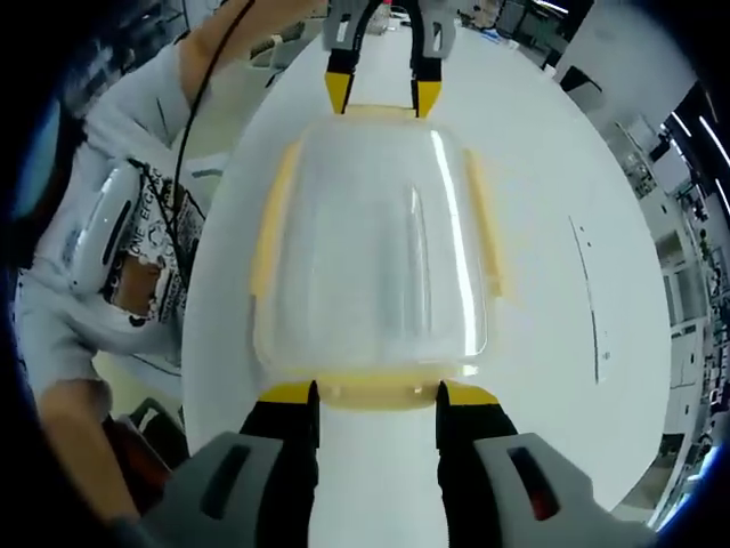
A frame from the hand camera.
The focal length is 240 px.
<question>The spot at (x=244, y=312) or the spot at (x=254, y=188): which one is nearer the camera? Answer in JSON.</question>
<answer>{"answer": "spot at (x=244, y=312)"}</answer>
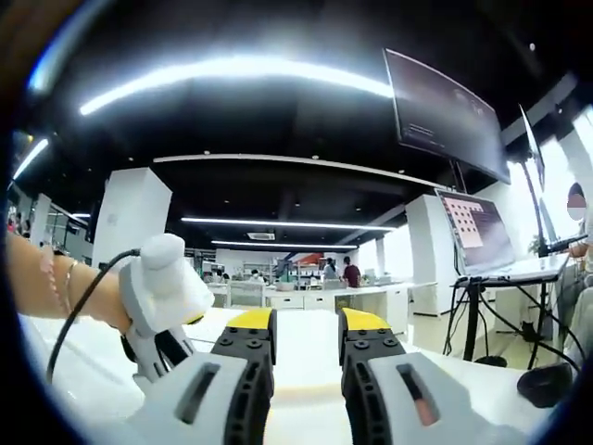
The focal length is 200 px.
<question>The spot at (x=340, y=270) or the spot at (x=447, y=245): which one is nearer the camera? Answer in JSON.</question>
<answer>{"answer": "spot at (x=447, y=245)"}</answer>
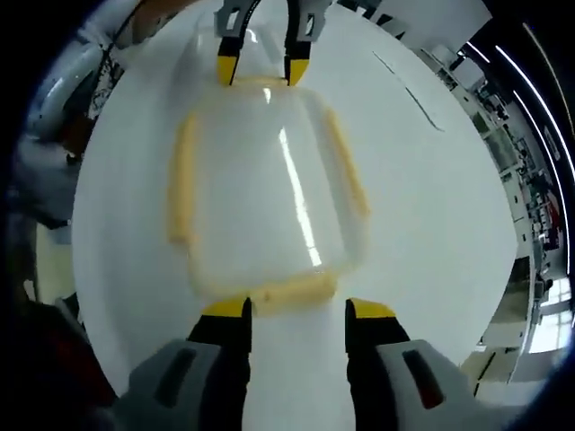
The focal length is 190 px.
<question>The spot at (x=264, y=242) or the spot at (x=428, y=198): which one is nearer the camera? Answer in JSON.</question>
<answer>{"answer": "spot at (x=264, y=242)"}</answer>
